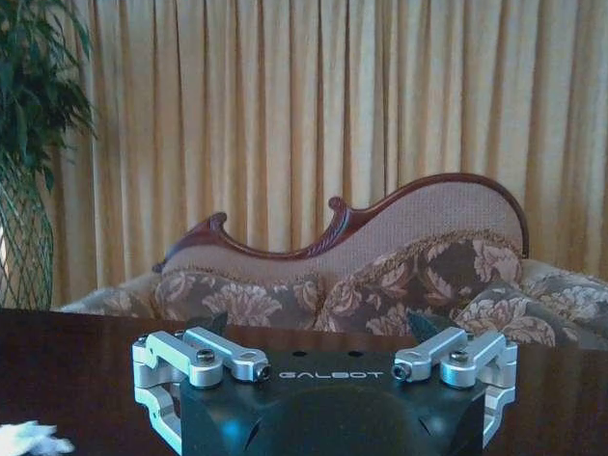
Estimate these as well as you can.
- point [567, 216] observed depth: 2.1m
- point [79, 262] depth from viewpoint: 2.5m
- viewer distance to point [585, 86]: 2.0m
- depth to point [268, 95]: 2.2m
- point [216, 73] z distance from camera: 2.3m
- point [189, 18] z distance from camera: 2.3m
